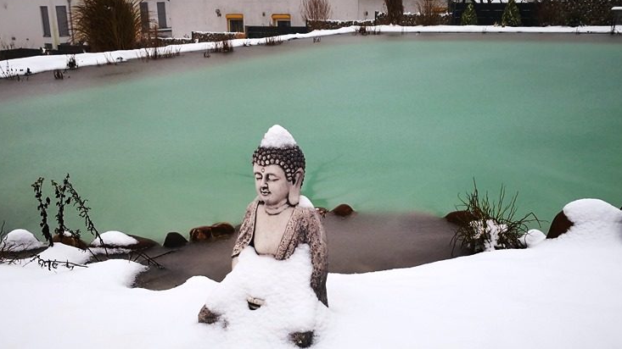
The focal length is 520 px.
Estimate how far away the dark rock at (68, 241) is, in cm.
350.6
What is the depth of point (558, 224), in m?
3.164
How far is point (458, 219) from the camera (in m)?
3.863
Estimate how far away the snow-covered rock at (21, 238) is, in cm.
346.5
